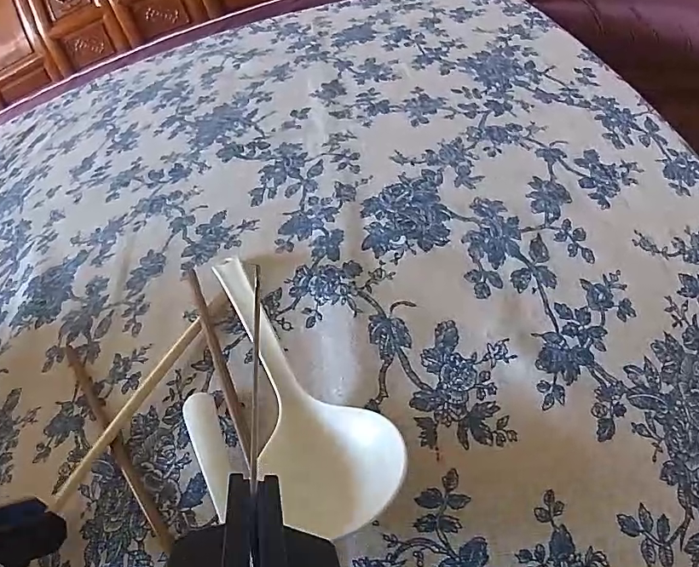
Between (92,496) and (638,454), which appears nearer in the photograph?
(638,454)

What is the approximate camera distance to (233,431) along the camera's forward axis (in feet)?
0.659

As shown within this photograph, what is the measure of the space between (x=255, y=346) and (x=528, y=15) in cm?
45.4

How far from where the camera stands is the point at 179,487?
189mm

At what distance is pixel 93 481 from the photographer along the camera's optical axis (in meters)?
0.197

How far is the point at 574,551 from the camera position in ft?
0.478

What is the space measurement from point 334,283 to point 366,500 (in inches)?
4.51

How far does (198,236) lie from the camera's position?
0.997 ft

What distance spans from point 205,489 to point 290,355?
6.9 cm

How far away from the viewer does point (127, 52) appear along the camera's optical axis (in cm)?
118.8

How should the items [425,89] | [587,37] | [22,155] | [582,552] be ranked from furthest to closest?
[587,37], [22,155], [425,89], [582,552]

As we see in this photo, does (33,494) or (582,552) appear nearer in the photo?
(582,552)

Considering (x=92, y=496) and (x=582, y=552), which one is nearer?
(x=582, y=552)

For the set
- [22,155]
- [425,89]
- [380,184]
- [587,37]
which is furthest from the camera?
[587,37]

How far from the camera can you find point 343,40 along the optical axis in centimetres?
49.2

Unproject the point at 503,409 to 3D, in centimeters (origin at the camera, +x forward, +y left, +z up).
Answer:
(18.8, -5.9, -4.5)

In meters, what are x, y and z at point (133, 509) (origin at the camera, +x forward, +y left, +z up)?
(0.184, 0.086, -0.091)

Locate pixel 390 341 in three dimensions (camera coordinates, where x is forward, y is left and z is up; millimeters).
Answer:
(221, -18, -24)

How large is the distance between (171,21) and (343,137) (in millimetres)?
1071

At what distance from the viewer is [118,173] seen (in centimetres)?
39.7

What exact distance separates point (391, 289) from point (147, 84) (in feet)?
1.490

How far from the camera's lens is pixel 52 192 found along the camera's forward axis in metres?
0.410

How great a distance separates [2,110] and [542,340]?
151.6cm
